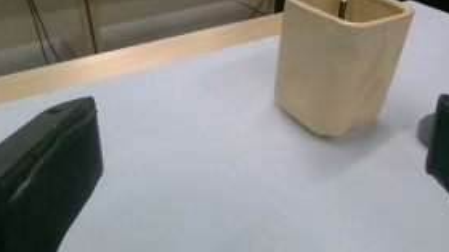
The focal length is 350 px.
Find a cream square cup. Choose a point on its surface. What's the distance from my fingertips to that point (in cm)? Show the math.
Where the fingertips would meet: at (259, 110), depth ~ 11.4 cm
Cream square cup: at (340, 58), depth ~ 25.1 cm
Ahead = object depth - fingertip depth = 25.1 - 11.4 = 13.7 cm
Right of the fingertips ~ 7.0 cm
Down from the fingertips ~ -2.8 cm
Distance = sqrt(ahead**2 + right**2 + down**2) = sqrt(13.7**2 + 7.0**2 + (-2.8)**2) = 15.6 cm
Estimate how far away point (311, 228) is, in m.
0.226
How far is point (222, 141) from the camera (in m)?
0.292
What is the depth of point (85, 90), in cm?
34.2
